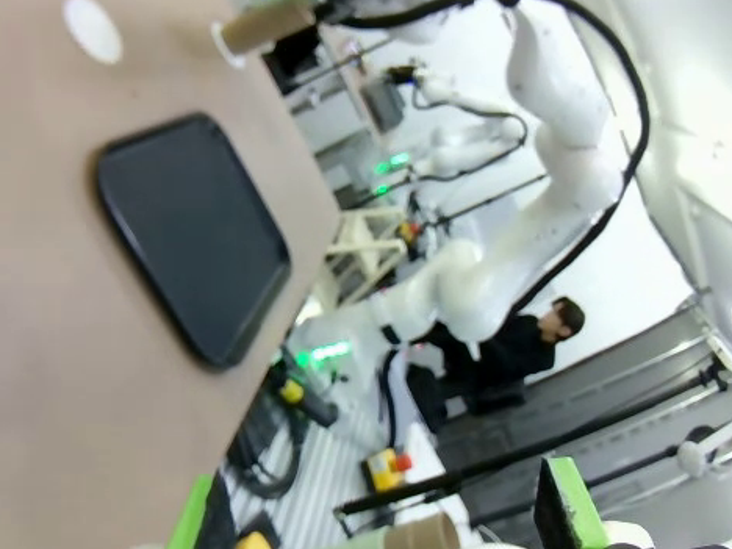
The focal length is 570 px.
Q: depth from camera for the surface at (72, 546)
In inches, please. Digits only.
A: 12
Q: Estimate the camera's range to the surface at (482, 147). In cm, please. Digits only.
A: 225
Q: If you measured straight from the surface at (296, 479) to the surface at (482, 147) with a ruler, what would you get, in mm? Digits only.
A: 1703
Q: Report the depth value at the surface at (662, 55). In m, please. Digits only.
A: 3.22
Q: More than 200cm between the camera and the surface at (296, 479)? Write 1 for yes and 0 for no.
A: 0
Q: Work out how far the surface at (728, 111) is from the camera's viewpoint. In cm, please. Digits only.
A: 269
